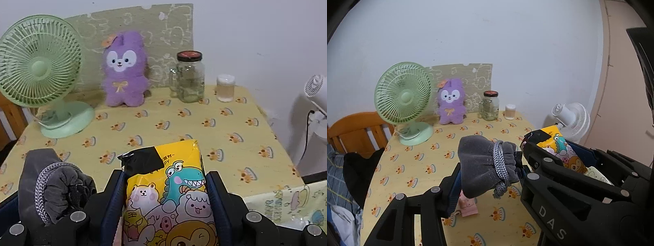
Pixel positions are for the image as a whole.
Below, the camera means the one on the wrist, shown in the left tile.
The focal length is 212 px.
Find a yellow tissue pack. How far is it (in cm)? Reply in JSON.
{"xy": [169, 214], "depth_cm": 9.2}
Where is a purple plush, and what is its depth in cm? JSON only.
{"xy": [124, 73], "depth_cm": 58.2}
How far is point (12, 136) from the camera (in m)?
0.808
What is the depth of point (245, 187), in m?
0.360
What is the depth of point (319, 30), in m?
0.583
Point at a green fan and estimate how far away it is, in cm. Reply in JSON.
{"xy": [42, 73], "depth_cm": 38.6}
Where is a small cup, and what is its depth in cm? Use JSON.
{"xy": [226, 88], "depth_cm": 59.6}
